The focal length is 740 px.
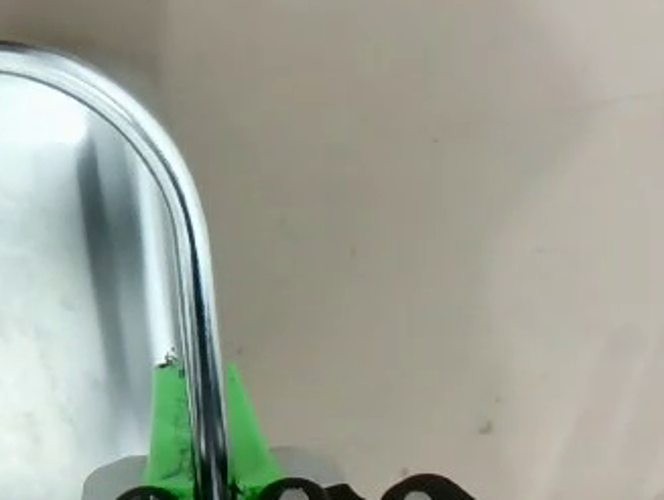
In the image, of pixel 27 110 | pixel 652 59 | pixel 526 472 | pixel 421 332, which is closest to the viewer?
pixel 27 110

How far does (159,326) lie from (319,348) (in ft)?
0.136

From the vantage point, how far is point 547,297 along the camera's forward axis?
19.1cm

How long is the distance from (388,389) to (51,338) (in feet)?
0.290

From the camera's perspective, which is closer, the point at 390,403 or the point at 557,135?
the point at 557,135

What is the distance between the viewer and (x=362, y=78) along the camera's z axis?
16.0cm

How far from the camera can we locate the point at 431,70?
0.162 meters

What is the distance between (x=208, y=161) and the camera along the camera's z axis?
0.163 metres

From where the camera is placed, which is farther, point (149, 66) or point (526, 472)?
point (526, 472)

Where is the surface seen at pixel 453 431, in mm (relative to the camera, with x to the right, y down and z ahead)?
(35, 51, 205)

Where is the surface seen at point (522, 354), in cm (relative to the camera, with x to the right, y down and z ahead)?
(5.2, 2.8, 19.7)

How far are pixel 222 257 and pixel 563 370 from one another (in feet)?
0.332

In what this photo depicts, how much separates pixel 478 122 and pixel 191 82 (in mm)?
66

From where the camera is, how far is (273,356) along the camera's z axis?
186 mm

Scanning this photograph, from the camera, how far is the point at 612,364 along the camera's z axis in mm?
203

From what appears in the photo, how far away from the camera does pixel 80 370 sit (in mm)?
175

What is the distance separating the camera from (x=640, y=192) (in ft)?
0.596

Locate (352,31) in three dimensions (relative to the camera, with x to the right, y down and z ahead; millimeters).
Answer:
(5, -47, 155)

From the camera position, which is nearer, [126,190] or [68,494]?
[126,190]

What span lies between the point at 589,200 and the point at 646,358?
0.057 metres

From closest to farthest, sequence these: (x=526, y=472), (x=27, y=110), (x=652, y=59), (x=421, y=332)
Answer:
(x=27, y=110), (x=652, y=59), (x=421, y=332), (x=526, y=472)

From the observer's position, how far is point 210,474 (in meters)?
0.123

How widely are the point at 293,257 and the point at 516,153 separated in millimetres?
59
